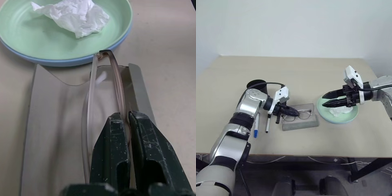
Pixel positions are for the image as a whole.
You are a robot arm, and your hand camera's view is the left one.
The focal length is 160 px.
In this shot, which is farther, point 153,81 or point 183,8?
point 183,8

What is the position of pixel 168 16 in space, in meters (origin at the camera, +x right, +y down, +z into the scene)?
(0.116, -0.133, 0.254)

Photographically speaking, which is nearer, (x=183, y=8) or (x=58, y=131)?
(x=58, y=131)

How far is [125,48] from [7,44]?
0.475ft

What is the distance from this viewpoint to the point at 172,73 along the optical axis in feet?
0.64

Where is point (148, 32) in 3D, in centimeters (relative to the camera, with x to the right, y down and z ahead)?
(7.4, -9.8, 23.4)

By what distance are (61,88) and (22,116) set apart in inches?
1.92

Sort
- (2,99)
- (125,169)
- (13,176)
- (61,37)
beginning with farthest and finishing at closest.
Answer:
(61,37)
(2,99)
(13,176)
(125,169)

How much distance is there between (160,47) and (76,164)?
7.22 inches

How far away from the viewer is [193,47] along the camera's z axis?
21.9 cm

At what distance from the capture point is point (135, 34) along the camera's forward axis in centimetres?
23.1

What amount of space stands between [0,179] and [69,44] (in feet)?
0.54

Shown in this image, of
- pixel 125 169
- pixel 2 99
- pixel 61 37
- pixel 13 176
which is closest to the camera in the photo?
pixel 125 169

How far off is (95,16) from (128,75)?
0.12m

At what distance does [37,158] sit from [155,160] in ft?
0.32

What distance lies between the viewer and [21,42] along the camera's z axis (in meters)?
0.21

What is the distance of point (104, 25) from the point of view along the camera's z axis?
22.5 cm

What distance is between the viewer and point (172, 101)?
176 mm

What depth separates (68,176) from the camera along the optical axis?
0.444 feet

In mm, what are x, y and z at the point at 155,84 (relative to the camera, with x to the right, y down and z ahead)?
(68, -16, 186)

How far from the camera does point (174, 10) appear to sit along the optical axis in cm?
26.4

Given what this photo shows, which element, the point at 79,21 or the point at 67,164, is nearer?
the point at 67,164

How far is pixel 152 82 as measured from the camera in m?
0.19
